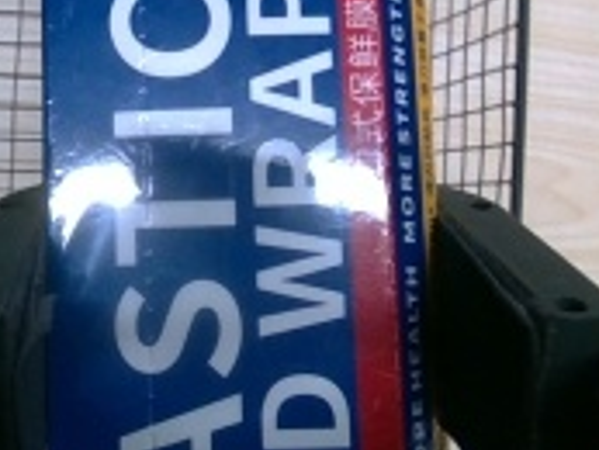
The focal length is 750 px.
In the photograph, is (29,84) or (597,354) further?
(29,84)

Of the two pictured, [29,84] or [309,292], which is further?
[29,84]

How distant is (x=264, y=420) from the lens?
88 millimetres

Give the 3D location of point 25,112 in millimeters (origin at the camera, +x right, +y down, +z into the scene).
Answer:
(-123, -51, 323)

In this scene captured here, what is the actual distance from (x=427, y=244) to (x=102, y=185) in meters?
0.040

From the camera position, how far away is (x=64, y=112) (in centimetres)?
8.6

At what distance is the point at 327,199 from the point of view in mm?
91

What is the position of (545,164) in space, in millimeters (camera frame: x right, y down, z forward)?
(118, -30, 396)

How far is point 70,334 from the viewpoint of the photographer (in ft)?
0.280

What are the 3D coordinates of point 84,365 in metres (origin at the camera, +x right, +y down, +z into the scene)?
(-0.025, 0.016, 0.085)

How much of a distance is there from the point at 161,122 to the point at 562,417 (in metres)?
0.053

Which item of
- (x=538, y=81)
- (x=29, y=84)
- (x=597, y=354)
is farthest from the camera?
(x=538, y=81)

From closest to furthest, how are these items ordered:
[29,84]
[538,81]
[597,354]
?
1. [597,354]
2. [29,84]
3. [538,81]

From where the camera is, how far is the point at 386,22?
0.093 metres

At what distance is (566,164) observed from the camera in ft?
1.311

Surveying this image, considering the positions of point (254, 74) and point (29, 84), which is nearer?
point (254, 74)

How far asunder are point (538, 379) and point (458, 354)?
0.014 metres

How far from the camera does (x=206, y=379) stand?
0.087 meters

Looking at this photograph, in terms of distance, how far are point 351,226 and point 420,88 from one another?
0.75 inches

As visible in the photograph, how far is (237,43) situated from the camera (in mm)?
90

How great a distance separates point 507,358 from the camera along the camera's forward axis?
0.083 meters

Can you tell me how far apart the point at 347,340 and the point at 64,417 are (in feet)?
0.112

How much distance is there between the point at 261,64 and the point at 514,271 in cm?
3.7
